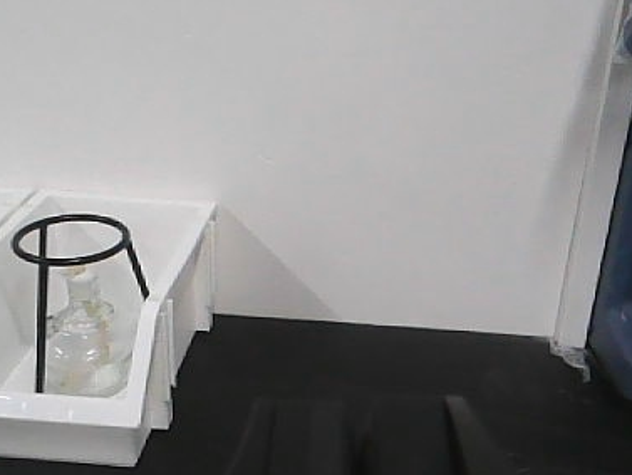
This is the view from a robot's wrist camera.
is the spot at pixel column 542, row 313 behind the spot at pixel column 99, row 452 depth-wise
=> Yes.
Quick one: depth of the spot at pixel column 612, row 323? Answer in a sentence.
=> The spot at pixel column 612, row 323 sits about 682 millimetres away.
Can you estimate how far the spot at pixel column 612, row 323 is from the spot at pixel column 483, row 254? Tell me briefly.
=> About 122 millimetres, straight-line.
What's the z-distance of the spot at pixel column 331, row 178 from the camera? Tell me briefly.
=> 710 millimetres from the camera.
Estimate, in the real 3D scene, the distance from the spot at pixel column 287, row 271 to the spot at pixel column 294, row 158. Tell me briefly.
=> Just about 108 millimetres.
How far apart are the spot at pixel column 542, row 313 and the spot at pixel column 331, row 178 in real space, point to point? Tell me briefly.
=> Estimated: 228 millimetres.
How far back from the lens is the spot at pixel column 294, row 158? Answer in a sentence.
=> The depth is 705 millimetres.
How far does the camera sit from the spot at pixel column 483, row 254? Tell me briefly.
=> 725 millimetres or so.
